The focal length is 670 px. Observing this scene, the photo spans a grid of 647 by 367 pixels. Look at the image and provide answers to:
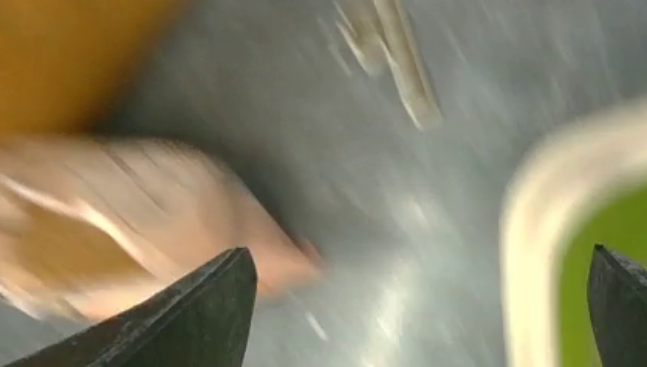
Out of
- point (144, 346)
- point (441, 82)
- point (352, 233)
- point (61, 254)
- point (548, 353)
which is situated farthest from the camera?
point (352, 233)

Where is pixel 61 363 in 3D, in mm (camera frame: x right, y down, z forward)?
(-34, 23, 93)

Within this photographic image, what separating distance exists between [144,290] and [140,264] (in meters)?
0.016

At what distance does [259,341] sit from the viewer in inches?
21.17

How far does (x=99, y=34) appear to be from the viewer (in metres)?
0.498

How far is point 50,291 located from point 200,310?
0.995ft

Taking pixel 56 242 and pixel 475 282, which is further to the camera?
pixel 475 282

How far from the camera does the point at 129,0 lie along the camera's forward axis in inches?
19.76

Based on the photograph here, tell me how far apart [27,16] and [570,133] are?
13.33 inches

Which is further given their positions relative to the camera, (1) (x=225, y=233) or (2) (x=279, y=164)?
(2) (x=279, y=164)

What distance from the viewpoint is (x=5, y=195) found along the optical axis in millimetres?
403

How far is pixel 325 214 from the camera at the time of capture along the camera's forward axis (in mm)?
511

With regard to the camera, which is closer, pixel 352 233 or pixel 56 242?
pixel 56 242

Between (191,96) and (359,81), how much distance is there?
153 mm

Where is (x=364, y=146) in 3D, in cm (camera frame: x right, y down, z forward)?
(3.2, -2.8, 49.7)

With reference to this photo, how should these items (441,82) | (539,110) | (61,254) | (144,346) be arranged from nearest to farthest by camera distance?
(144,346) < (61,254) < (539,110) < (441,82)

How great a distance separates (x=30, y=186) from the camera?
0.407 meters

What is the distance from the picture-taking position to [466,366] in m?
0.456

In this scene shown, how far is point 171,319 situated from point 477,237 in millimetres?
371

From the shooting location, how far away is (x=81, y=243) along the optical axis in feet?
1.297

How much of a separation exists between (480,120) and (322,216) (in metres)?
0.141

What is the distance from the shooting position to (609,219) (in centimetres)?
40.2

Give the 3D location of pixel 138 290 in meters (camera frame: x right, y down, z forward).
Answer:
(-0.105, 0.062, 0.407)
